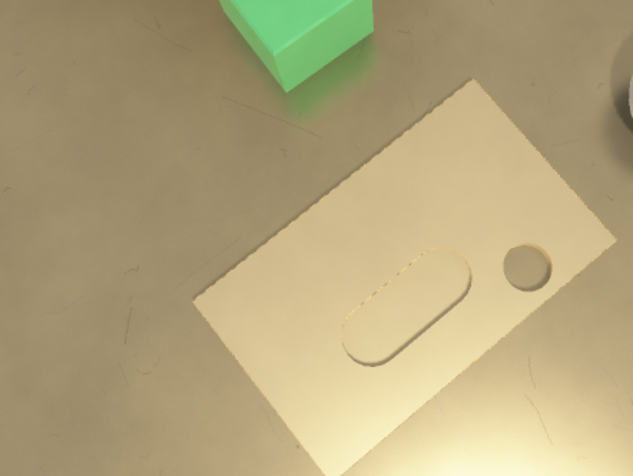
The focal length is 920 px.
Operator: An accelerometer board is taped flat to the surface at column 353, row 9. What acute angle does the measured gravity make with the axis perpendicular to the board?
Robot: 89 degrees.
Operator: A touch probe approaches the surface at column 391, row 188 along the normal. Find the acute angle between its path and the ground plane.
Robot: 90 degrees.
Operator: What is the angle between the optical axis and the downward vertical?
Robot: 10 degrees.
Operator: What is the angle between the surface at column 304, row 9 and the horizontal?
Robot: 0 degrees.
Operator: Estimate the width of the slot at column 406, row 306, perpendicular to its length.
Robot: 3 cm.
